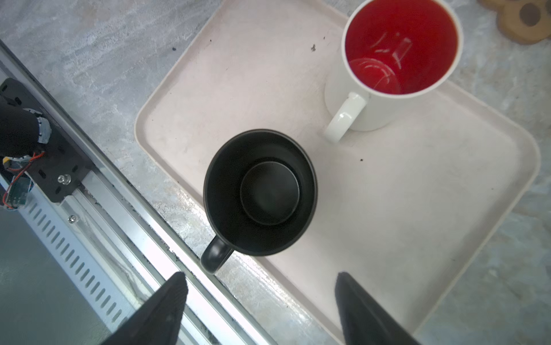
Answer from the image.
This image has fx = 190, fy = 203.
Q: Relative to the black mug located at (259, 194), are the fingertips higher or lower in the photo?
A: Lower.
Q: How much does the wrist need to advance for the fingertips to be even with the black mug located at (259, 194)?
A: 12.9 cm.
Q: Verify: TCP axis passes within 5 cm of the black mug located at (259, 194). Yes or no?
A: Yes.
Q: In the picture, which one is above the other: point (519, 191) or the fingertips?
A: Point (519, 191).
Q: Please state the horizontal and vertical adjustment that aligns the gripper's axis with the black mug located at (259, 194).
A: Right by 0.1 cm and down by 3.6 cm.
